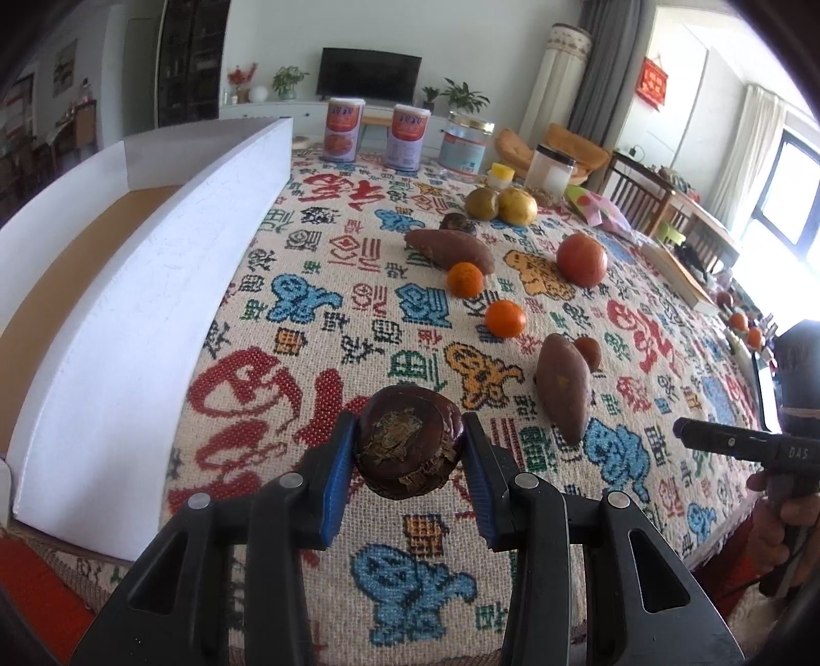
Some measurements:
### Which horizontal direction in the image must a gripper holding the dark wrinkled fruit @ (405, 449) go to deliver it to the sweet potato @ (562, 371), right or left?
right

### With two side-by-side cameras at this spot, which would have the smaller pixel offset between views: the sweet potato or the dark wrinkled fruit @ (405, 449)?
the sweet potato

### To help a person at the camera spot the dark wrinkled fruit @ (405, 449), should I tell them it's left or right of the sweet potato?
left

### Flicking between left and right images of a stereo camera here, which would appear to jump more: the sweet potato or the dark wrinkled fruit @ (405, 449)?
the dark wrinkled fruit

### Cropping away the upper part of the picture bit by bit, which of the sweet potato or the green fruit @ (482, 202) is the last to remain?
the sweet potato

